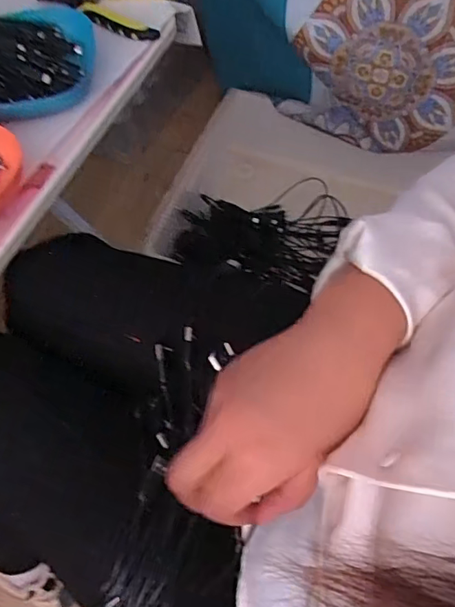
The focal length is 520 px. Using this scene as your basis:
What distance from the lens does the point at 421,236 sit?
12.28 inches

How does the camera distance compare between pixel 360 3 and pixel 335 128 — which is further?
pixel 335 128

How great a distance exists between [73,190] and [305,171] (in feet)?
1.492

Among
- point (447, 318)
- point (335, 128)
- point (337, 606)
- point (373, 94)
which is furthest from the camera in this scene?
point (335, 128)

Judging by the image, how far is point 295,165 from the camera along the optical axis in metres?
1.016

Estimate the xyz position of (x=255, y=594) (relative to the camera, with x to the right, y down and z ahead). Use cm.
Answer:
(1.7, 18.6, 33.9)

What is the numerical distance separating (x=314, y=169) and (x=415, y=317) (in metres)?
0.756

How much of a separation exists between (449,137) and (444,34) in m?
0.163

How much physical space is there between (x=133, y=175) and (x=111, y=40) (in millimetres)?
524

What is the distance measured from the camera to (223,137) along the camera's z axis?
3.345ft

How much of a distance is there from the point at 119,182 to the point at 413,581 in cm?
96.9

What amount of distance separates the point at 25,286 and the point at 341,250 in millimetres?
279

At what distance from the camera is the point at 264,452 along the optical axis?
257 millimetres

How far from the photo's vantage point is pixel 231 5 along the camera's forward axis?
2.830 feet

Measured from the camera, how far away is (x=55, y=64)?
19.90 inches

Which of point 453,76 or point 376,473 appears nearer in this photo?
point 376,473

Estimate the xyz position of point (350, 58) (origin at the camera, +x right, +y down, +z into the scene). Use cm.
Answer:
(18.6, -37.1, 79.6)

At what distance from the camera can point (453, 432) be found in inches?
8.87

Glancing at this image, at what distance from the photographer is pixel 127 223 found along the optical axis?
43.61 inches

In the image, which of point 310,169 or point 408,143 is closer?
point 408,143

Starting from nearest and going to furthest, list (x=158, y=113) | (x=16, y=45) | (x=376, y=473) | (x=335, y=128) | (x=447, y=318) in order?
(x=376, y=473)
(x=447, y=318)
(x=16, y=45)
(x=335, y=128)
(x=158, y=113)

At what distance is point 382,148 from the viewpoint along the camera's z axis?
923 mm

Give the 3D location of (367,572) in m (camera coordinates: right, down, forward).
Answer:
(0.054, 0.104, 0.205)
